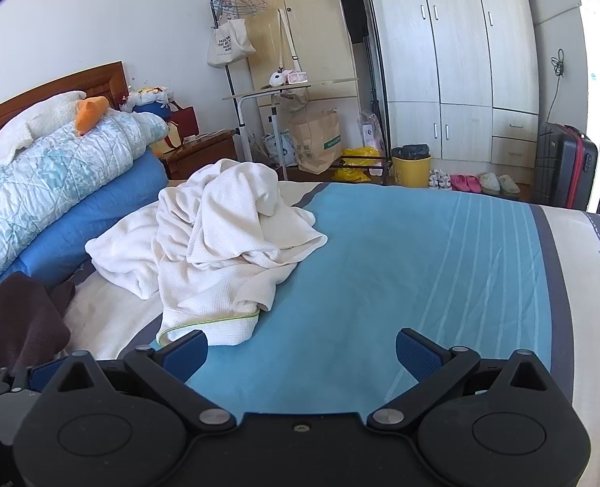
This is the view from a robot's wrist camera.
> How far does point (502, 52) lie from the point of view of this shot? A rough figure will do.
1.15 m
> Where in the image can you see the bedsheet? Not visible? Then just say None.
(403, 276)
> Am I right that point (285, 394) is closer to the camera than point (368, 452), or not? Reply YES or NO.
NO
